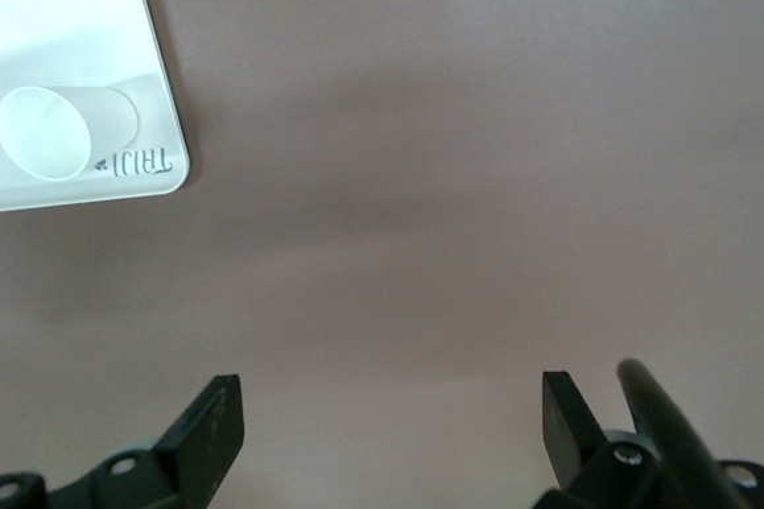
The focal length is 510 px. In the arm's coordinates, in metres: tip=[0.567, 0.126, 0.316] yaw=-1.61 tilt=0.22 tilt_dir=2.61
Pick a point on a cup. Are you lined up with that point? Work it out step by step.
Cup: at (57, 127)
Spot straight below the gripper: (446, 153)
Error right in the picture ≈ -0.329 m
Error up in the picture ≈ 0.031 m
Picture right, in the arm's axes = (cos(yaw), sin(yaw)) = (cos(-1.61), sin(-1.61)) = (-0.039, -0.999)
Picture up, in the arm's axes = (-sin(yaw), cos(yaw)) = (0.999, -0.039)
Move = error right × picture right + error up × picture up = -0.329 × (-0.039, -0.999) + 0.031 × (0.999, -0.039) = (0.044, 0.327) m
Goal = tip + move = (0.567, 0.126) + (0.044, 0.327) = (0.611, 0.453) m
Distance to move = √(0.044² + 0.327²) = 0.330 m
Lined up (within 0.02 m)? 0.330 ≥ 0.02, so no
